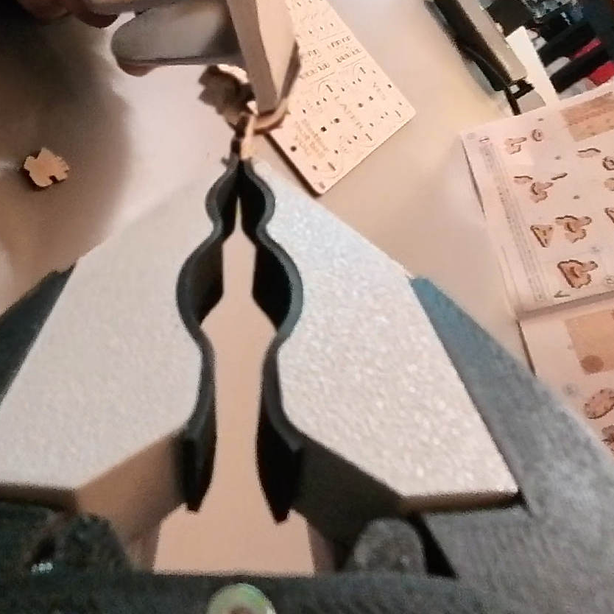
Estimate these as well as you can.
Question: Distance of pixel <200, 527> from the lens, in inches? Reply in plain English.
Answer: In camera coordinates, pixel <200, 527> has a depth of 7.7 in.

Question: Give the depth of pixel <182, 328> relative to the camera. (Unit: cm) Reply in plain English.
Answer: Pixel <182, 328> appears at a camera distance of 8.5 cm.

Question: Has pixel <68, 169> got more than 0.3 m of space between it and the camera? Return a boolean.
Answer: false

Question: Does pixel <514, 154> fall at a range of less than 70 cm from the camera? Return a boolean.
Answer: true

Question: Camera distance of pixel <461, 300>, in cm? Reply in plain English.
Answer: Relative to the camera, pixel <461, 300> sits at a depth of 37.4 cm.

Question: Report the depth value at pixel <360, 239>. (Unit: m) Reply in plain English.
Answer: From where the picture was taken, pixel <360, 239> is about 0.104 m away.

